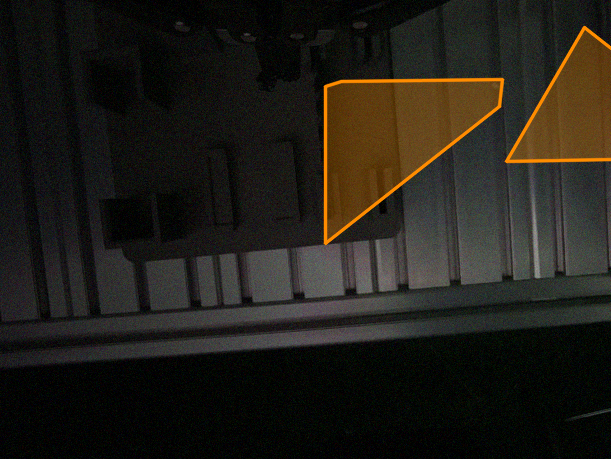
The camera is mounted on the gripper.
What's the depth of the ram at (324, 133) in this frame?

0.273 m

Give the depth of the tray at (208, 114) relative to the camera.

0.274 m

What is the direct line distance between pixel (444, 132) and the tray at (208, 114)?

0.173 m

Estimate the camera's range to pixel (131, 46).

0.235 m

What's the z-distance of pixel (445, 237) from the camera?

0.281 m

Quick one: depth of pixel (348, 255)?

0.285 m

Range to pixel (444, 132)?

0.276 m

